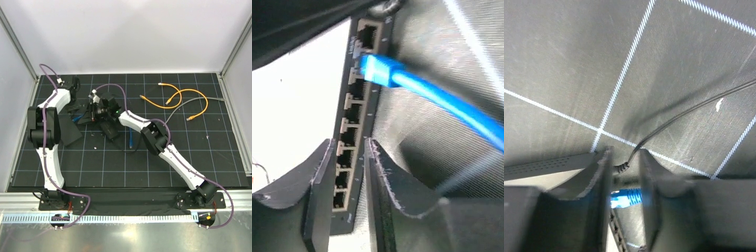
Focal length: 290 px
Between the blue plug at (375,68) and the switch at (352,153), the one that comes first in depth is the blue plug.
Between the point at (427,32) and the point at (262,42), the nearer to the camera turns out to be the point at (262,42).
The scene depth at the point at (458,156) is 11.1 cm.
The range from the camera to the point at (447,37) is 11.7 cm.
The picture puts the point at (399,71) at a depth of 12.7 cm.
